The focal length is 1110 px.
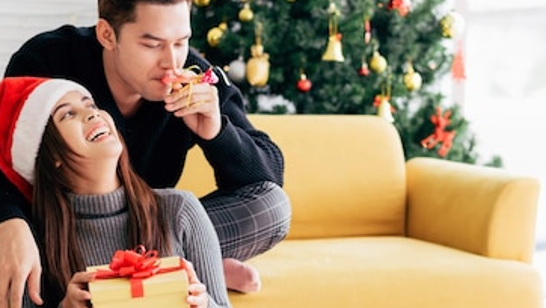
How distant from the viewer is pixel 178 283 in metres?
1.87

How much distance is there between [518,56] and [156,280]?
104 inches

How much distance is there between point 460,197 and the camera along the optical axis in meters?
2.90

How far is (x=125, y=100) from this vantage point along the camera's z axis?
2.33 m

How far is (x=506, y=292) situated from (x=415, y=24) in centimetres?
138

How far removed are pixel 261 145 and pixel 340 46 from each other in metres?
1.09

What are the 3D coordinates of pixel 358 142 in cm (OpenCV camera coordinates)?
(25, -3, 319)

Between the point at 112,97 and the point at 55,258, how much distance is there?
1.49ft

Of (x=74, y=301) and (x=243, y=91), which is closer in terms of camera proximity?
(x=74, y=301)

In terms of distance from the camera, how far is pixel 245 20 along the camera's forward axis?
3.58 meters

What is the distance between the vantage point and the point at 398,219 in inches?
125

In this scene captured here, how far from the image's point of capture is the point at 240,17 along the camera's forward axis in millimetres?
3571

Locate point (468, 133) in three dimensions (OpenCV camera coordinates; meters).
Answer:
(0.68, -0.07, 3.83)

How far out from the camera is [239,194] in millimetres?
2481

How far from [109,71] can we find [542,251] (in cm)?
231

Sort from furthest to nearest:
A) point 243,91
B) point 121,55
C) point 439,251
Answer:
point 243,91
point 439,251
point 121,55

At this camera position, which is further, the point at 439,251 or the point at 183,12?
the point at 439,251

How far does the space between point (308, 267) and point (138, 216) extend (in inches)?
24.5

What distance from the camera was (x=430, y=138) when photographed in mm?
3695

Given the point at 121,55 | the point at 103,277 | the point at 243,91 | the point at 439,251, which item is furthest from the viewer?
the point at 243,91

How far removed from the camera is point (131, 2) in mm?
2142

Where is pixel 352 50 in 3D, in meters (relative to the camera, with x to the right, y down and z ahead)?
(0.26, -0.34, 3.70)
